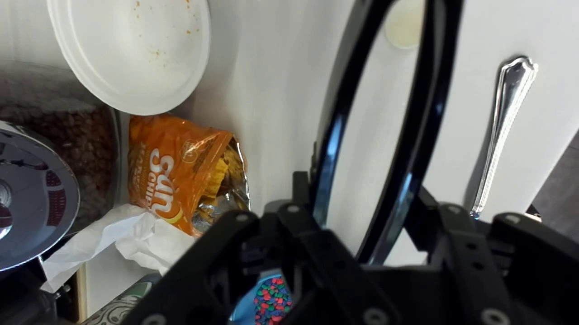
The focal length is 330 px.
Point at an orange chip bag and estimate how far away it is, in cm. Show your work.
Position in the image: (175, 148)
Edge pixels: (155, 213), (183, 119)
Span in the image = √((183 − 155)² + (213 − 119)²) = 98 px
Real span ≈ 8.7 cm
Depth = focal length × real span / span in the image = 330 × 8.7 / 98 = 29.3 cm
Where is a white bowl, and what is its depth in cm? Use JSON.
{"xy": [133, 42], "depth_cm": 33.3}
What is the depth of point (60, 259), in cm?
29.7
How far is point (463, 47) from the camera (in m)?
0.258
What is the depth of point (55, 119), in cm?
27.8
